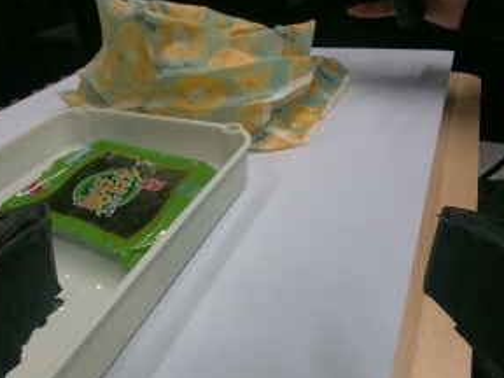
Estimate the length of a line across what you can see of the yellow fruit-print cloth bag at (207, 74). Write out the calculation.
True size ≈ 25.3 cm
Edges: (93, 58), (339, 93)
Size in pixels = √((339 - 93)² + (93 - 58)²) = 248 px
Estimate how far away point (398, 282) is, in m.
0.213
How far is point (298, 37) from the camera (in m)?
0.337
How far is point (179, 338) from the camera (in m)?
0.201
